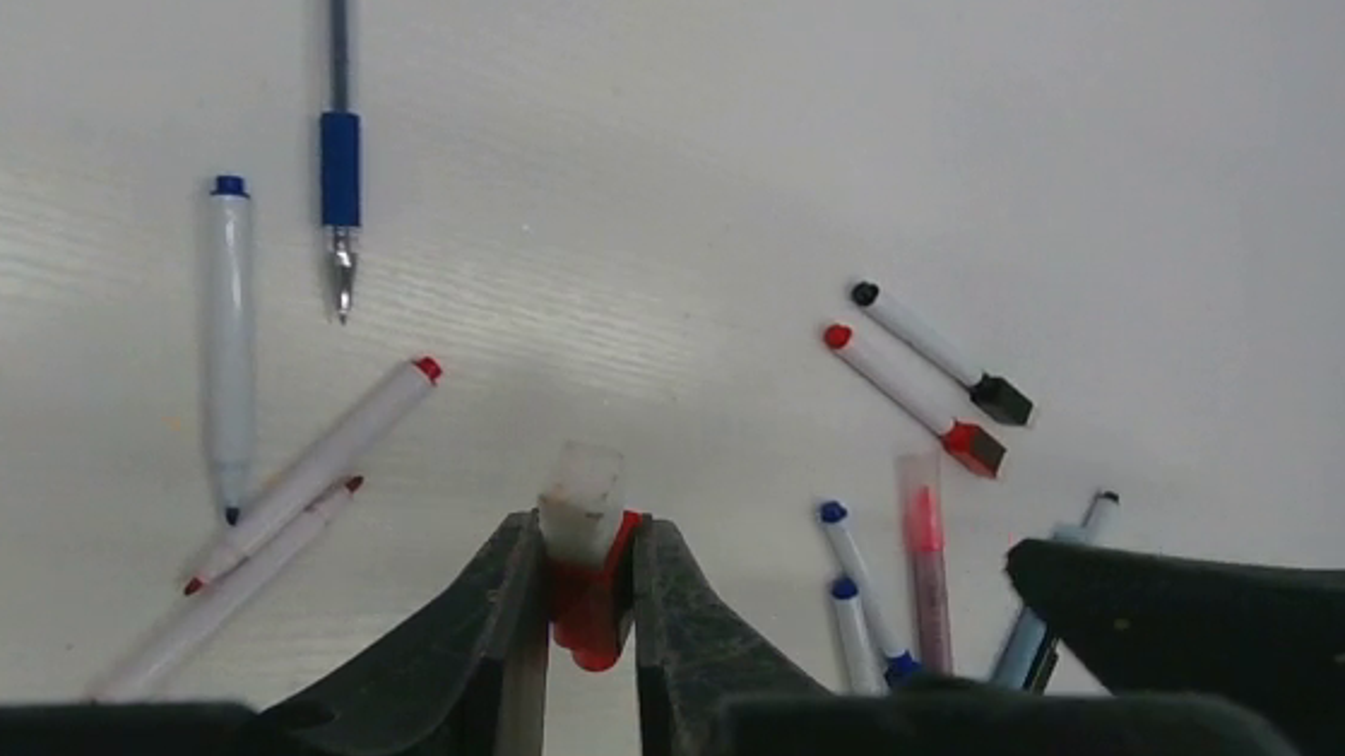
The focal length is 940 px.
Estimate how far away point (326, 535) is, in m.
0.257
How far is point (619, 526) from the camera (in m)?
0.135
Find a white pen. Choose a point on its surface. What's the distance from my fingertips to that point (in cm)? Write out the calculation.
Where the fingertips would meet: pixel (592, 532), depth ≈ 14.9 cm
White pen: pixel (330, 458), depth ≈ 25.5 cm
Ahead = object depth − fingertip depth = 25.5 − 14.9 = 10.6 cm
Right of the fingertips ≈ -7.5 cm
Down from the fingertips ≈ -0.8 cm
Straight-line distance = √(ahead² + right² + down²) = √(10.6² + (-7.5)² + (-0.8)²) = 13.0 cm
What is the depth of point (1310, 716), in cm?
21.7
